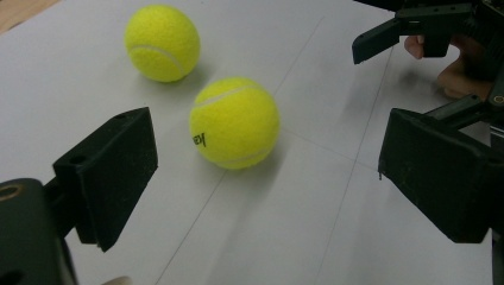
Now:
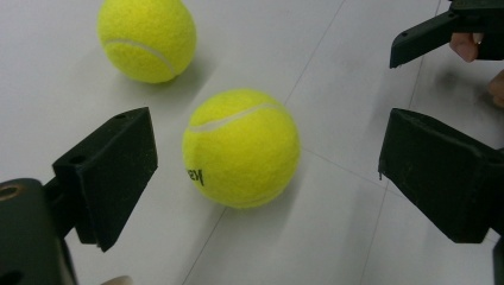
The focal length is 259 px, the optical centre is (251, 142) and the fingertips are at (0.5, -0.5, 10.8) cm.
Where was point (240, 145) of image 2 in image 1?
[232, 111]
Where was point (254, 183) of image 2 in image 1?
[243, 141]
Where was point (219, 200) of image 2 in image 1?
[217, 159]
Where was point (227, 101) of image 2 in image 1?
[223, 83]
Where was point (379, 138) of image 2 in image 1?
[350, 124]
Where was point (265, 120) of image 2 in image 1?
[250, 95]
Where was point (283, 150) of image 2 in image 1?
[264, 117]
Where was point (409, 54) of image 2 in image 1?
[368, 52]
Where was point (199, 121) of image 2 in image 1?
[202, 99]
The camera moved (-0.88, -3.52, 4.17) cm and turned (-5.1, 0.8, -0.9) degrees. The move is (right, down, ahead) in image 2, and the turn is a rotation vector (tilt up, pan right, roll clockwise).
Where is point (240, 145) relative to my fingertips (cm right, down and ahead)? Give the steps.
In image 1: (232, 111)
Lens distortion: small
Corrected for the turn = (232, 111) rotated by (5.1, -0.8, 0.9) degrees = (229, 87)
Parallax in y = 87 - 145 = -58 px
Pixels from centre = 87 - 142 = -55 px
Depth = (focal length × move down - pixels from centre × move ahead) / parallax = (259 × (-3.52) - (-55) × 4.17) / (-58) = (-911.68 - (-229.35)) / (-58) = -682.33 / (-58) = 11.8 cm
Right of the camera = (x - centre x) × depth / focal length = (240 - 251) × 11.8 / 259 = -0.5 cm
Down from the camera = (y - centre y) × depth / focal length = (145 - 142) × 11.8 / 259 = 0.1 cm
From the fingertips = (right, down, depth) - fingertips = (-0.5, 0.1, 11.8) - (0.5, -0.5, 10.8) = (-1.0, 0.6, 1.0) cm
Between the fingers? maybe
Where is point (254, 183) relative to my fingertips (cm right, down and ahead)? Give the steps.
In image 1: (243, 141)
Lens distortion: small
Corrected for the turn = (243, 141) rotated by (5.1, -0.8, 0.9) degrees = (240, 118)
Parallax in y = 118 - 183 = -65 px
Pixels from centre = 118 - 142 = -24 px
Depth = (focal length × move down - pixels from centre × move ahead) / parallax = (259 × (-3.52) - (-24) × 4.17) / (-65) = (-911.68 - (-100.08)) / (-65) = -811.6 / (-65) = 12.5 cm
Right of the camera = (x - centre x) × depth / focal length = (254 - 251) × 12.5 / 259 = 0.1 cm
Down from the camera = (y - centre y) × depth / focal length = (183 - 142) × 12.5 / 259 = 2.0 cm
From the fingertips = (right, down, depth) - fingertips = (0.1, 2.0, 12.5) - (0.5, -0.5, 10.8) = (-0.4, 2.5, 1.7) cm
Between the fingers? no
